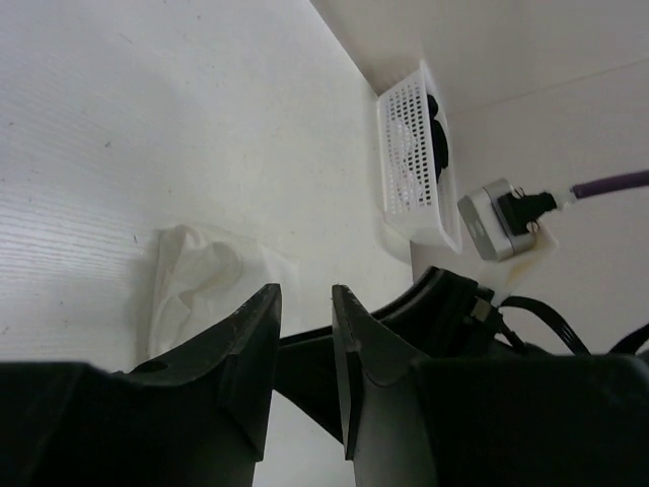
> How far into the scene is the spot at pixel (289, 324), counting from the camera?
41.6 centimetres
> Which is nearer to the camera, would you say: the spot at pixel (374, 144) or the spot at pixel (192, 178)?
The spot at pixel (192, 178)
> Need depth of the spot at pixel (645, 134) from the camera.
74.3 centimetres
> please estimate depth for the spot at pixel (317, 181)
51.8 centimetres
> Given the spot at pixel (284, 405) and the spot at pixel (611, 276), return the one closer to the camera.
The spot at pixel (284, 405)
> What is the distance between the spot at pixel (611, 276) and the spot at pixel (374, 144), measured point to point?
50.6 centimetres
